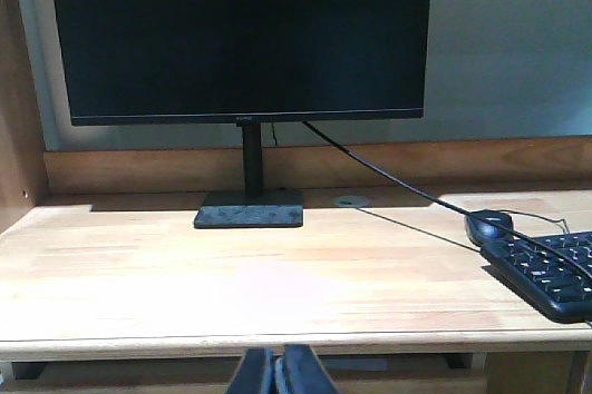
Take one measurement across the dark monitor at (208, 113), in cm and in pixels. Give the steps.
Real size ≈ 53.0 cm
Edges: (70, 113), (421, 113)
Size in the image = 421 − 70 = 351 px
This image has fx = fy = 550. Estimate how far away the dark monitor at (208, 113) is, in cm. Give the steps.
Distance from the camera = focal length × real size ÷ size in the image = 550 × 53.0 ÷ 351 = 83.0 cm
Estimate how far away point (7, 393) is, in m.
0.599
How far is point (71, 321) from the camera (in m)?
0.601
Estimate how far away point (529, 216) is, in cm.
86.5
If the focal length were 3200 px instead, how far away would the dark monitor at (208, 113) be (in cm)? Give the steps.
Distance from the camera = focal length × real size ÷ size in the image = 3200 × 53.0 ÷ 351 = 483.2 cm
